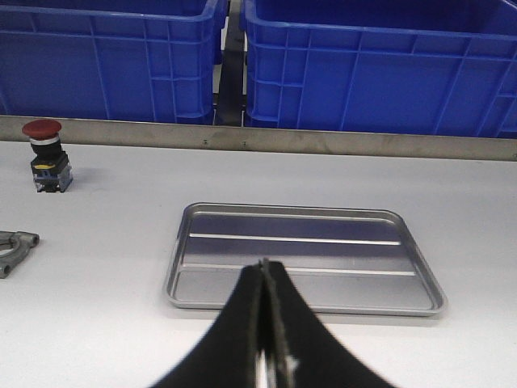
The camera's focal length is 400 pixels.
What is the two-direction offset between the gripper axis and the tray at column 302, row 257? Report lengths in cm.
right 4.0 cm / down 12.8 cm

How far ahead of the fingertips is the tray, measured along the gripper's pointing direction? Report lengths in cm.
23.4 cm

